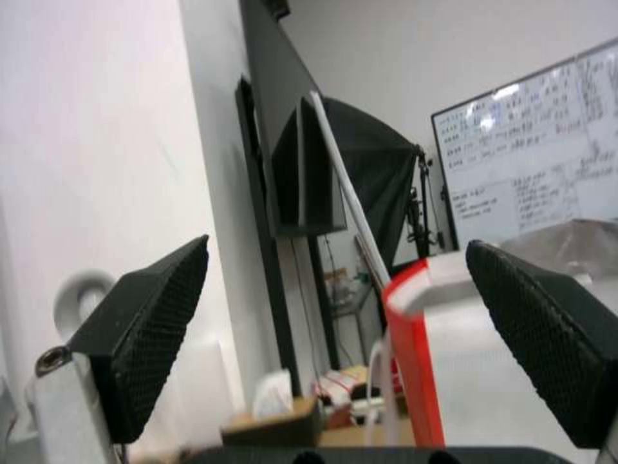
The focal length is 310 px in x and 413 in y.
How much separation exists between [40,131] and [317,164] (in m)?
0.98

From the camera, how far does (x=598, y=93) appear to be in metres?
2.05

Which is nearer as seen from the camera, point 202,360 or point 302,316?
point 202,360

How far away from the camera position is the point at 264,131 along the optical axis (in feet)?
2.81

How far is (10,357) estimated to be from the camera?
104.0 centimetres

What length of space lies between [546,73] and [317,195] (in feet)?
6.57

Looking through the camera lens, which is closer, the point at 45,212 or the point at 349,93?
the point at 45,212

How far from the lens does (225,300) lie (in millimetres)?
867

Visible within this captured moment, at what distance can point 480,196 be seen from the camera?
225.5 centimetres

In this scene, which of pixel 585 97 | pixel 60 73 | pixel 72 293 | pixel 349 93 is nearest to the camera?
pixel 72 293

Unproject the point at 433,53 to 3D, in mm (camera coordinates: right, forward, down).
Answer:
(1000, 2479, -1065)

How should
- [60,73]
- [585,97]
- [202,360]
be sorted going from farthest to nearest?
1. [585,97]
2. [60,73]
3. [202,360]

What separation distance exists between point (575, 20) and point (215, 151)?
2675 millimetres

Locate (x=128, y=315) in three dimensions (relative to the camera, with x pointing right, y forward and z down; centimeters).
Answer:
(-4.6, 7.8, 1.6)

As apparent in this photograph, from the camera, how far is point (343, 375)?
1.36 metres

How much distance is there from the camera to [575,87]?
6.829ft

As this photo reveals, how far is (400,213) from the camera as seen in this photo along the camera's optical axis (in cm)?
130.4

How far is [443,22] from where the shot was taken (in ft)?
8.06

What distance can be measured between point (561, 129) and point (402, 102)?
109.7 centimetres

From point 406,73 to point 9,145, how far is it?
2478mm

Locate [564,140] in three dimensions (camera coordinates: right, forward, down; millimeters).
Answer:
(1758, 2104, -464)

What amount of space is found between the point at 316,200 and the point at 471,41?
78.67 inches
